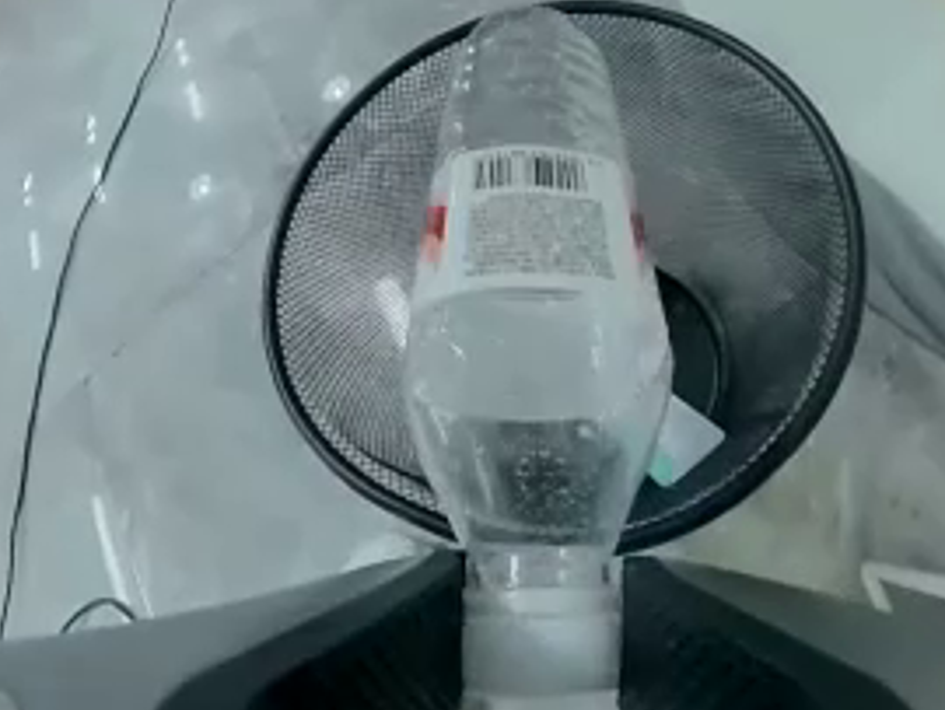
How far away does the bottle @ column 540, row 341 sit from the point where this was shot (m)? The estimated depth of the bottle @ column 540, row 341 from the camera is 0.115 m.
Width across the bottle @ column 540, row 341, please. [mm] In reality, the bottle @ column 540, row 341 is 59 mm wide.
